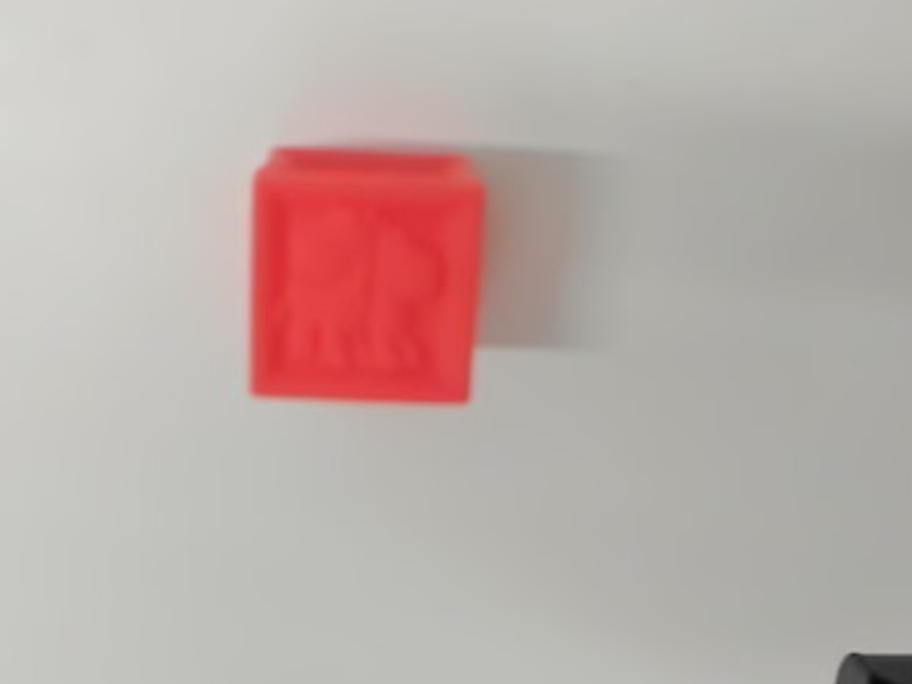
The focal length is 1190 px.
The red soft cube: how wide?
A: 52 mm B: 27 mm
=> A
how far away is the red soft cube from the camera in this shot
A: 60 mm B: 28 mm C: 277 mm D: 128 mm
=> C
